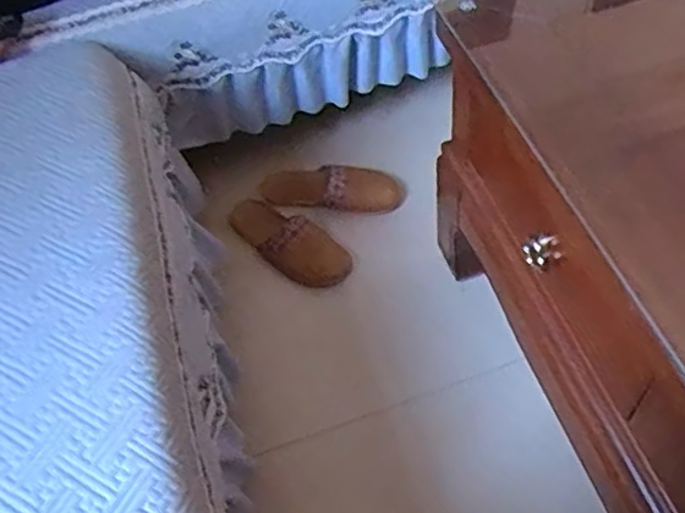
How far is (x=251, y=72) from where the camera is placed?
46.53 inches

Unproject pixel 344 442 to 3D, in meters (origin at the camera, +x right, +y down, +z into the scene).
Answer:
(0.006, 0.304, 1.129)

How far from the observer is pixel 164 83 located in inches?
45.29

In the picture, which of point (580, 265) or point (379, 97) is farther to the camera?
point (379, 97)

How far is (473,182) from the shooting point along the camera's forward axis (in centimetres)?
95.6

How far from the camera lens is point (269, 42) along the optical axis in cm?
114.1

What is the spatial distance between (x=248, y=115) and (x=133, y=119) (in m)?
0.381

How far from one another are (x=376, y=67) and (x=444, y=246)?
0.371 metres

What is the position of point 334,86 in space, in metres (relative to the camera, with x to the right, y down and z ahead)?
(-0.013, -0.322, 1.277)

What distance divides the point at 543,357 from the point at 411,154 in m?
0.646

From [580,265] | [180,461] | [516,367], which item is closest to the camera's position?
[180,461]

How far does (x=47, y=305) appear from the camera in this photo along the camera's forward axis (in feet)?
2.482

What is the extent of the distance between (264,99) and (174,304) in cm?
55.8

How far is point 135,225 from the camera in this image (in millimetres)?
814

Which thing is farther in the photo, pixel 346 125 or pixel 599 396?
pixel 346 125

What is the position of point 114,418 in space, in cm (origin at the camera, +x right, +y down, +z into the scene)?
(-21.8, 15.5, 67.8)

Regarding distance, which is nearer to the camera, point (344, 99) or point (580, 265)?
point (580, 265)

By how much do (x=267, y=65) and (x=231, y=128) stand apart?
0.176 metres

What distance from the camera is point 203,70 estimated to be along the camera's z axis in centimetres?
115.0

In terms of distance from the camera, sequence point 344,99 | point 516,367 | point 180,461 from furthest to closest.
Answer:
point 344,99, point 516,367, point 180,461

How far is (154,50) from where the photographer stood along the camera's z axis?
3.573 ft

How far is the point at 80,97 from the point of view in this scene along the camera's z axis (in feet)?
3.050

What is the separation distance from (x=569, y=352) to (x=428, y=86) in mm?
721
